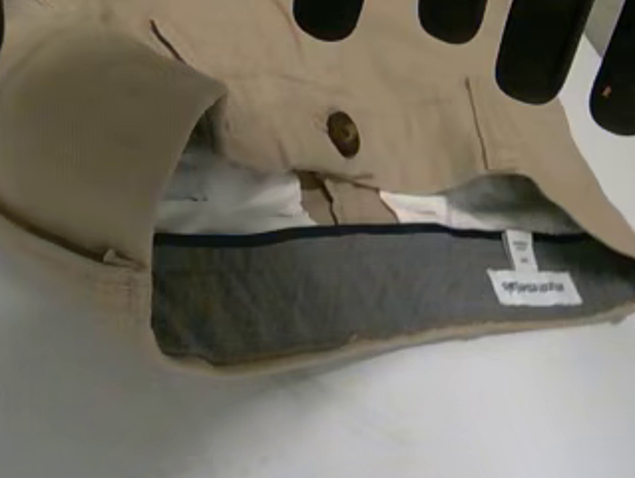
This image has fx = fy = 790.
The camera's distance to the point at (321, 70) is greater than its distance to the point at (178, 383) by 12.1 cm.
The distance separating the point at (60, 435) and the point at (586, 447) is roughly 22.2 cm.
Measured from the camera, the closer of the point at (540, 198) and the point at (546, 401) is the point at (546, 401).
The depth of the point at (586, 447) is 32.1 cm.
